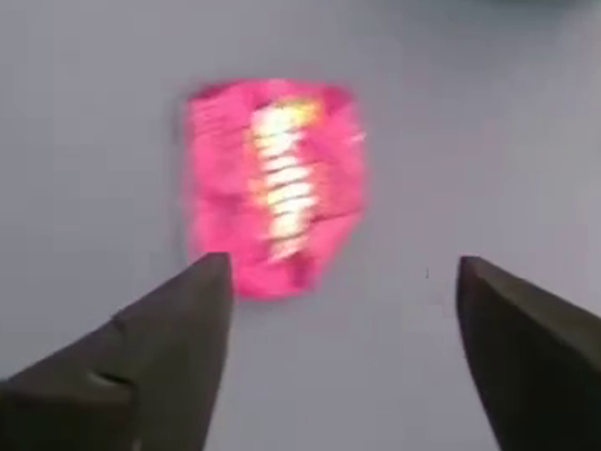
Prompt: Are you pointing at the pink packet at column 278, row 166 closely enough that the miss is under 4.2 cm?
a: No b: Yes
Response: b

